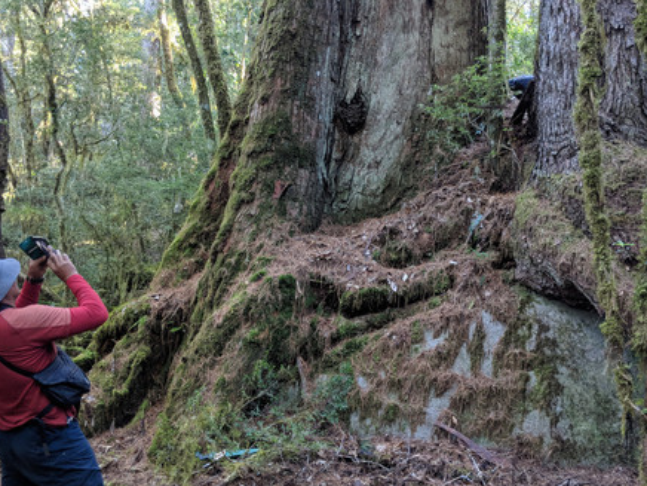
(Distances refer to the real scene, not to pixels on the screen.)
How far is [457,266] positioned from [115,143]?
11.5m

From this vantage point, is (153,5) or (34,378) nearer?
(34,378)

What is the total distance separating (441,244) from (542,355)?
5.45 feet

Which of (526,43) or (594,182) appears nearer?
(594,182)

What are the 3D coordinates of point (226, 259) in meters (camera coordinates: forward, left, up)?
(6.45, 1.05, -0.17)

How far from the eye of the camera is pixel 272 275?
19.4ft

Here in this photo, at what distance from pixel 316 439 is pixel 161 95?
12.6 m

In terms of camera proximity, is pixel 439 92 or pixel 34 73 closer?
pixel 439 92

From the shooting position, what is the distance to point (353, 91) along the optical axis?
7.28 meters

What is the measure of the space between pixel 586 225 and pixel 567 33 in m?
1.74

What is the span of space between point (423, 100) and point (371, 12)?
54.3 inches

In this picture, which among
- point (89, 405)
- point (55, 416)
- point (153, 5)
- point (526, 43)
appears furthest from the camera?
point (153, 5)

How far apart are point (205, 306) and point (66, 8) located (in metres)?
13.6

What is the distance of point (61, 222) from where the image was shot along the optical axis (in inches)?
509

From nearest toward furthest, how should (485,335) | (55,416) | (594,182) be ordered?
(594,182)
(55,416)
(485,335)

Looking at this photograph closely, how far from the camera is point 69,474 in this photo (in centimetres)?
348

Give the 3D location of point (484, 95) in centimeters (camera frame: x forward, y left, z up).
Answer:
(622, -172, 157)

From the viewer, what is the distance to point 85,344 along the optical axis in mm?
8701

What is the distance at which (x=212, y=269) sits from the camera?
260 inches

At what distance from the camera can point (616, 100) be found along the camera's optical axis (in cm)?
460

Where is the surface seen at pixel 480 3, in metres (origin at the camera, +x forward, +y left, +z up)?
(7.62, -2.06, 3.14)

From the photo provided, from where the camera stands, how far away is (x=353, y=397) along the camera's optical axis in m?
5.21

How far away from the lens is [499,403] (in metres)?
4.60
